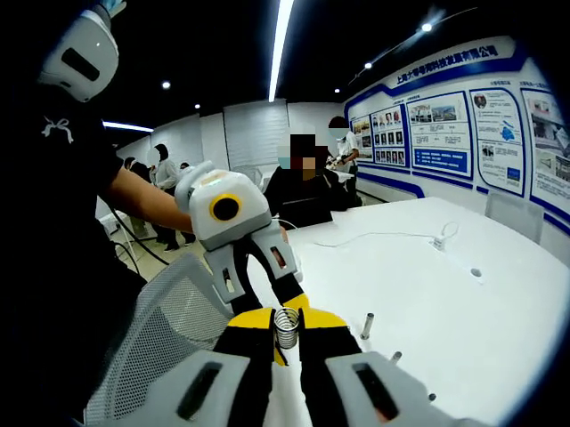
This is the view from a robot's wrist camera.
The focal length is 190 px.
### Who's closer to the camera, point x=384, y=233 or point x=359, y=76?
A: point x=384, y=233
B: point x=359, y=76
A

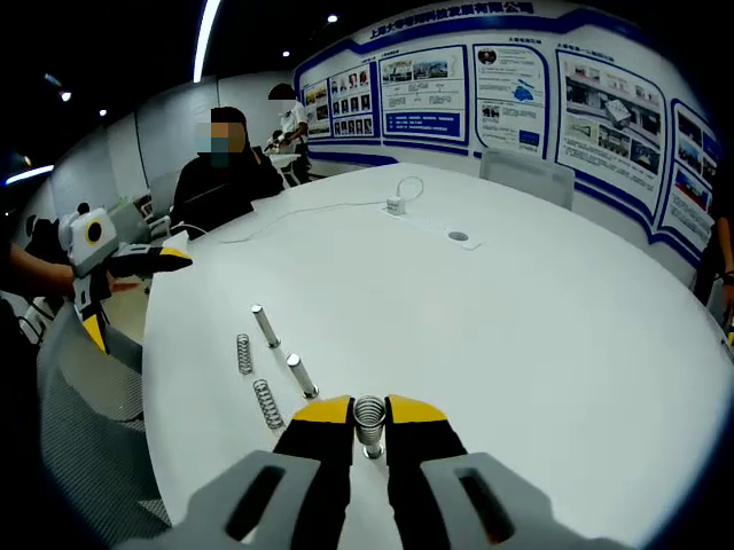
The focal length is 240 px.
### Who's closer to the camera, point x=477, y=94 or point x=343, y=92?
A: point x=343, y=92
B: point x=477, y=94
B

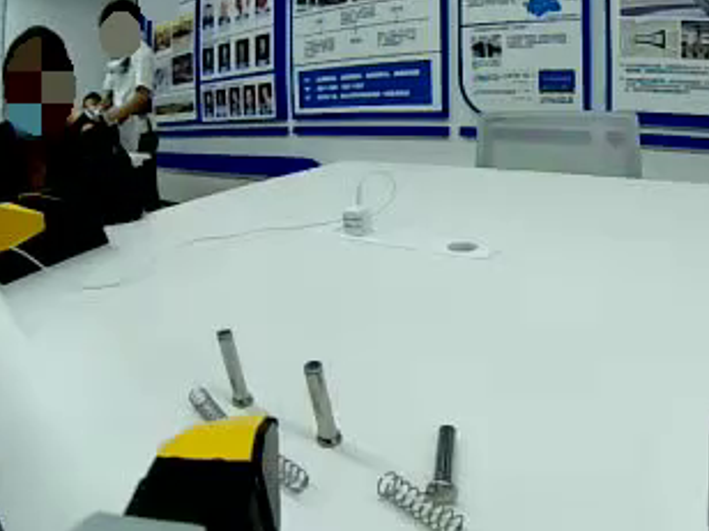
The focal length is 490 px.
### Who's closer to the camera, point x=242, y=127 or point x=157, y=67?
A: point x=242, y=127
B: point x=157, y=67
A

